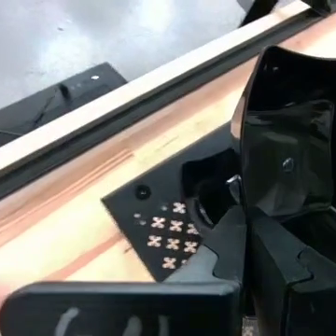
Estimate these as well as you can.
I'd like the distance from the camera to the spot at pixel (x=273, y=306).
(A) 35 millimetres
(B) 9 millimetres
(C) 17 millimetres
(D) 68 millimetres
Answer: D
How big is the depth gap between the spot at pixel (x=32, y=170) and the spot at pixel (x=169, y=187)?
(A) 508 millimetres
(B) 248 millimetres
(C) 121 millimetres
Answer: C
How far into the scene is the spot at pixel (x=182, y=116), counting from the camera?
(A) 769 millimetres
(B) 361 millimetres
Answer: B
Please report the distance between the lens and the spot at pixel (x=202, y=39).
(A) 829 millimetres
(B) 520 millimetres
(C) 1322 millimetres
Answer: C
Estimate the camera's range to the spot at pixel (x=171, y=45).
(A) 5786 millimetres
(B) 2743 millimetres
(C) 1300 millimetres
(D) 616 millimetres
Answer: C
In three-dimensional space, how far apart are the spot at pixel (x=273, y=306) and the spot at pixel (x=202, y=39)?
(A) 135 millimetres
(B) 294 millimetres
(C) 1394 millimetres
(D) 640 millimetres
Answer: C
